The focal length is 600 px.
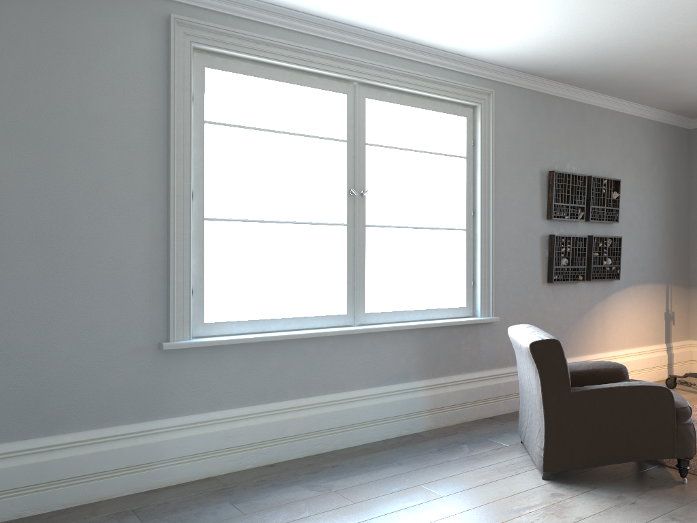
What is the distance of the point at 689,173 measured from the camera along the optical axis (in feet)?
21.6

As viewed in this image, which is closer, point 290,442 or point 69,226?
point 69,226

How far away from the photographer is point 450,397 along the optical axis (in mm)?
4465

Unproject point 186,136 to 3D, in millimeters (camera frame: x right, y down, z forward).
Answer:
(-901, -671, 3350)

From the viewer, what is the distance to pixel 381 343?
415 centimetres

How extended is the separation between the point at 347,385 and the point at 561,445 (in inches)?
53.9

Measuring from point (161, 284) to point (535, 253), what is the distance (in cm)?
316

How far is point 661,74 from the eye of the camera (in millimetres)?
4927

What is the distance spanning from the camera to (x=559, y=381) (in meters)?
3.32

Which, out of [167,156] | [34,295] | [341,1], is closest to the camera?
[34,295]

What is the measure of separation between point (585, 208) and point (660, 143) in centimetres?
159

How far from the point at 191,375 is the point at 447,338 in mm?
1971

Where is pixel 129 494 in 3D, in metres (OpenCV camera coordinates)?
(-1.14, 1.23, 3.14)

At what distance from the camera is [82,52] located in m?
3.06

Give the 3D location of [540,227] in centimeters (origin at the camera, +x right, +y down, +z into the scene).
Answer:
(163, -25, 513)

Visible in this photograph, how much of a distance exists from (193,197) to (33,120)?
34.8 inches

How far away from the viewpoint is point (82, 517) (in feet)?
9.41

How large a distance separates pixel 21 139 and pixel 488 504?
2.91m

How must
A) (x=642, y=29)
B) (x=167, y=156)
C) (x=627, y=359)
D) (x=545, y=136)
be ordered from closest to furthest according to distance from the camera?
(x=167, y=156) < (x=642, y=29) < (x=545, y=136) < (x=627, y=359)

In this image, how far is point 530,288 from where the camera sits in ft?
16.6

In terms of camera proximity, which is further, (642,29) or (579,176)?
(579,176)

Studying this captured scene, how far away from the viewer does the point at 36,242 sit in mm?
2937

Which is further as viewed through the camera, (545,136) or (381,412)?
(545,136)
